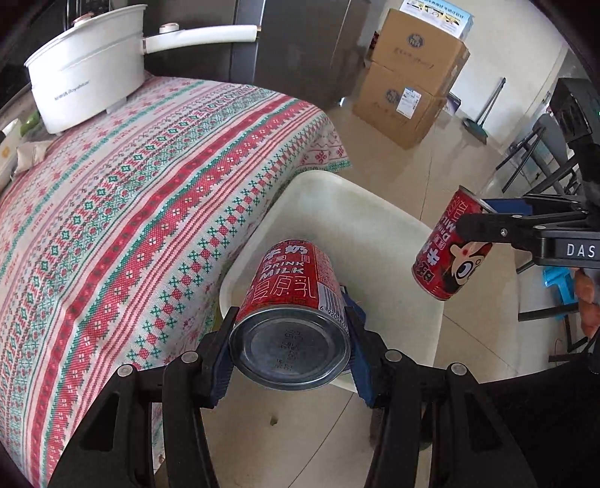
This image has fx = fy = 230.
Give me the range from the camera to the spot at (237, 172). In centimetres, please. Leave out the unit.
19
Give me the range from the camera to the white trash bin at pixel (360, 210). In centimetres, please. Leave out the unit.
29
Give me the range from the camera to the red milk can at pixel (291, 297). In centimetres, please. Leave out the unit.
10
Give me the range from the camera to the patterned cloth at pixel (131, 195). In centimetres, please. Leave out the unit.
16
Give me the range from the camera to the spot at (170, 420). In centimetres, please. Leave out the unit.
5
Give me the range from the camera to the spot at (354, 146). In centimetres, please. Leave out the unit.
79
